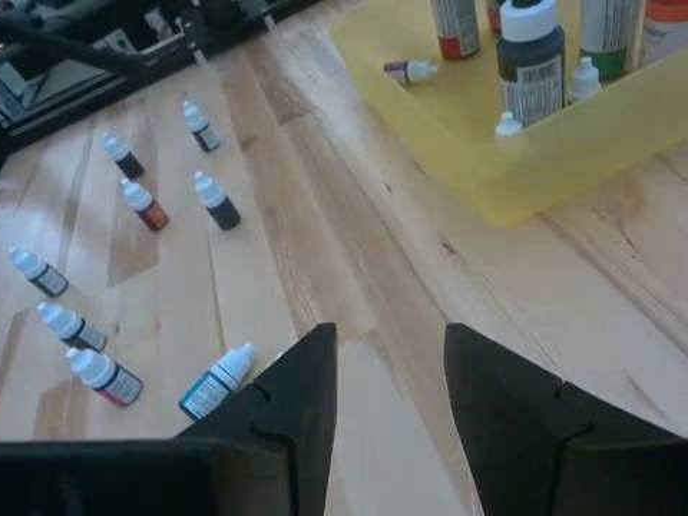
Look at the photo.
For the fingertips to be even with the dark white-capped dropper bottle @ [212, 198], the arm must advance 24cm.
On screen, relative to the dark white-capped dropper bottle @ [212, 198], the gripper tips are lower.
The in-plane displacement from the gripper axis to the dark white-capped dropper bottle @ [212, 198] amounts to 11cm to the left and 2cm down.
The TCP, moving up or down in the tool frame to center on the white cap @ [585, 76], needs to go 6cm up.
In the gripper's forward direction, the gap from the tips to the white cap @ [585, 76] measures 20cm.
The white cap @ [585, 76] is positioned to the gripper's right.
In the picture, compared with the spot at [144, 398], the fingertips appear higher.
